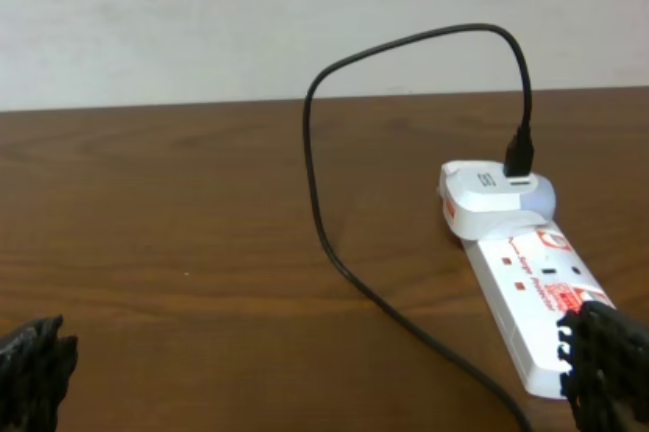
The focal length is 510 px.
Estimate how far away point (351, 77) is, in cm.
59.9
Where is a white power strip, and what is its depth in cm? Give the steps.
Location: (534, 276)
Endpoints: (499, 324), (596, 282)
Size in pixels = √((596 − 499)² + (324 − 282)²) = 106 px
Real size ≈ 6.1 cm
Depth = focal length × real size ÷ size in pixels = 510 × 6.1 ÷ 106 = 29.3 cm
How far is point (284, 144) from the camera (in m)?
0.52
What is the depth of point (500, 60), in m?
0.58
